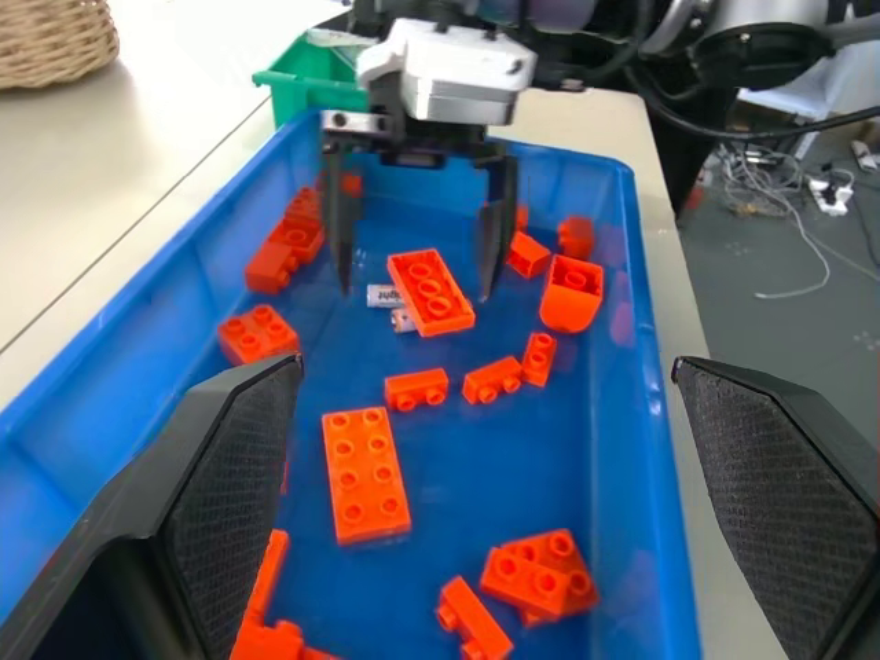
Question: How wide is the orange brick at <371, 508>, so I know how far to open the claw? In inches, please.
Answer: About 1.1 in.

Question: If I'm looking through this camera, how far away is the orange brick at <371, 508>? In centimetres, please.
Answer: The depth is 22.2 cm.

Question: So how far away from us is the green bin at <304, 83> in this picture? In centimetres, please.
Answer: Roughly 37.3 cm.

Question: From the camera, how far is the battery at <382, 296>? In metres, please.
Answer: Roughly 0.308 m.

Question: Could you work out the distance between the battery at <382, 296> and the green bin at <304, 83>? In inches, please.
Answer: They're about 7.0 in apart.

